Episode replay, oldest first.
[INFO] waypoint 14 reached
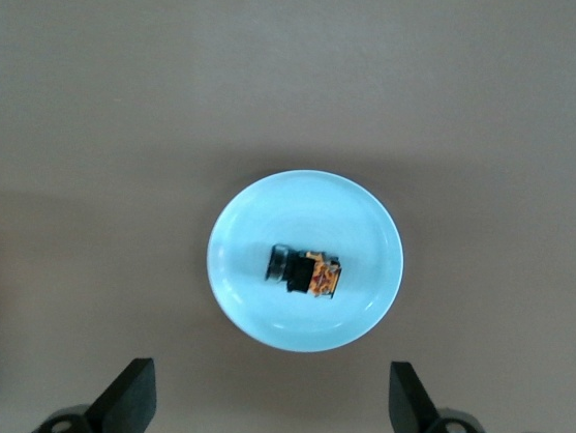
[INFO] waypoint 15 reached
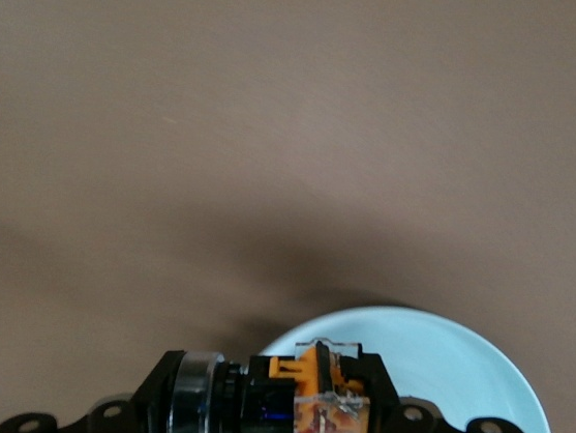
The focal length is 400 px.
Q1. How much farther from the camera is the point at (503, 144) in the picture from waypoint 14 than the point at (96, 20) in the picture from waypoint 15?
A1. 128 millimeters

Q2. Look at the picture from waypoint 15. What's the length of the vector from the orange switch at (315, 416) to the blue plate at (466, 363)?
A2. roughly 138 millimeters

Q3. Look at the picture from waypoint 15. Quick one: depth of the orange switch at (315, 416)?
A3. roughly 123 millimeters

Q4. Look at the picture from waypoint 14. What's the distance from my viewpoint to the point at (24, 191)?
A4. roughly 394 millimeters

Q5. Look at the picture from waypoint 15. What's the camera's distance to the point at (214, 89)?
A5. roughly 226 millimeters

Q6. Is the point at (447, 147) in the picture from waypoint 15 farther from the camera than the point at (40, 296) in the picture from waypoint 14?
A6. no

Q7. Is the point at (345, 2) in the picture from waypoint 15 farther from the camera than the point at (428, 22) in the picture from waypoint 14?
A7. no

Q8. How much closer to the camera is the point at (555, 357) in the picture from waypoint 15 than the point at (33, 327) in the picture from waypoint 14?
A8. 213 millimeters

